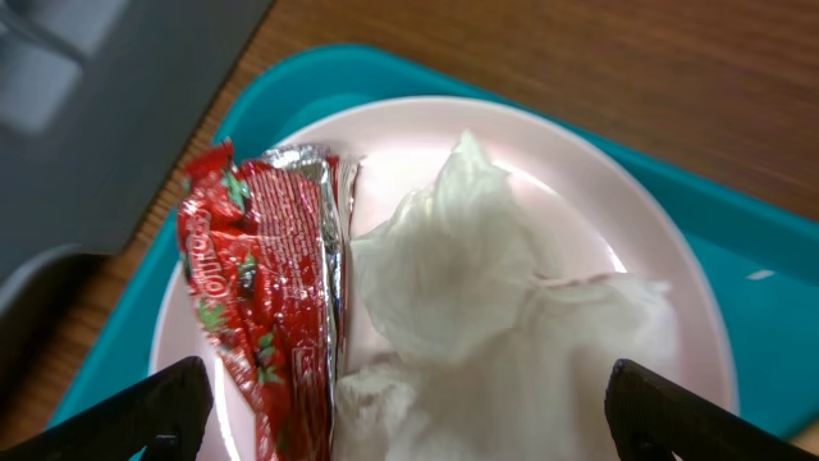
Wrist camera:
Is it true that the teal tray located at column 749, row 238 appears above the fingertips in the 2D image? yes
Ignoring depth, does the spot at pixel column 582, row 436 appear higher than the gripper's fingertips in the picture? no
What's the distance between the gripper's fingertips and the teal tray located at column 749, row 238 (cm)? 13 centimetres
